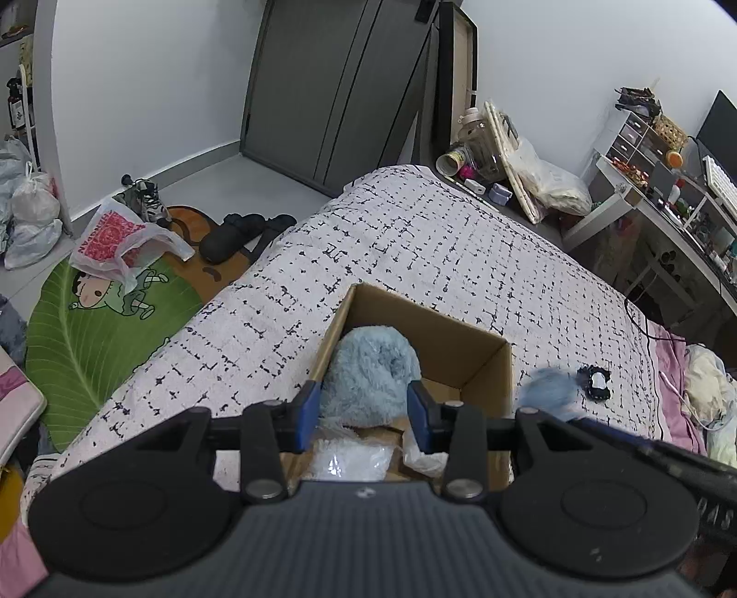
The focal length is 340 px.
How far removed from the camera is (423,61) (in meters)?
0.943

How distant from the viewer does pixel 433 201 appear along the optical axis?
631 mm

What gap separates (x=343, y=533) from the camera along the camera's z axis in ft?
0.158

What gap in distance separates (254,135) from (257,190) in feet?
1.120

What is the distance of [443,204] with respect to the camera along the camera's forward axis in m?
0.634

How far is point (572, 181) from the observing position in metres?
0.809

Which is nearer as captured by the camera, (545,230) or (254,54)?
(545,230)

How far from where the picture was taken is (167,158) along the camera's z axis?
1.106 meters

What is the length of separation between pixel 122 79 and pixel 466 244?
113.3 cm

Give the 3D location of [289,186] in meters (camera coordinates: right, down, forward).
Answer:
(-0.329, -0.527, 1.403)

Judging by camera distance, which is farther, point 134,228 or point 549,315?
point 134,228

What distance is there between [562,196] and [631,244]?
34.0cm

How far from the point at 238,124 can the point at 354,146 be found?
595 millimetres

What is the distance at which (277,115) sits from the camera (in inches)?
51.18

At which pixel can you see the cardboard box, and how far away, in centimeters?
(465, 354), 31.7 centimeters

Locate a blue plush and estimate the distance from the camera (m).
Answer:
[369,368], 0.254 m

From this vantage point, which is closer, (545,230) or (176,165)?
(545,230)

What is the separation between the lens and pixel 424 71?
2.209 feet

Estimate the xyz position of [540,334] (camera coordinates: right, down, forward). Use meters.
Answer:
(0.258, 0.039, 0.459)
